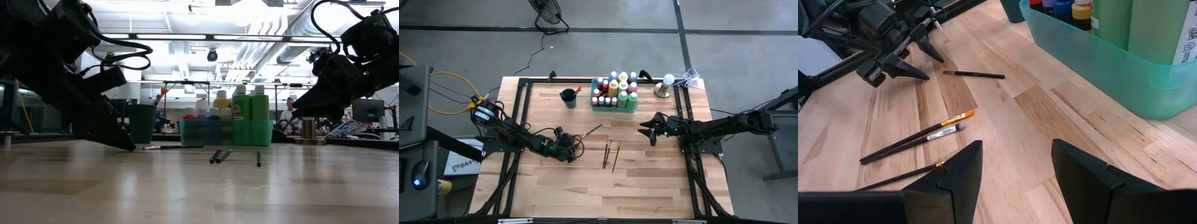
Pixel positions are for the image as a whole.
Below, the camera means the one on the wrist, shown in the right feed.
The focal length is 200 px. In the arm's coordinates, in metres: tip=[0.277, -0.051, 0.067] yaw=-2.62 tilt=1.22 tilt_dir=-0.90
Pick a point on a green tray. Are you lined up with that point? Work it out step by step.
Green tray: at (1122, 84)
Spot straight below the gripper: (1051, 205)
Error right in the picture ≈ 0.086 m
Error up in the picture ≈ 0.083 m
Picture right, in the arm's axes = (cos(yaw), sin(yaw)) = (cos(-2.62), sin(-2.62)) = (-0.867, -0.498)
Picture up, in the arm's axes = (-sin(yaw), cos(yaw)) = (0.498, -0.867)
Move = error right × picture right + error up × picture up = 0.086 × (-0.867, -0.498) + 0.083 × (0.498, -0.867) = (-0.033, -0.115) m
Goal = tip + move = (0.277, -0.051) + (-0.033, -0.115) = (0.244, -0.166) m
Length of the move = √((-0.033)² + (-0.115)²) = 0.120 m
Lined up (within 0.02 m)? 0.120 ≥ 0.02, so no
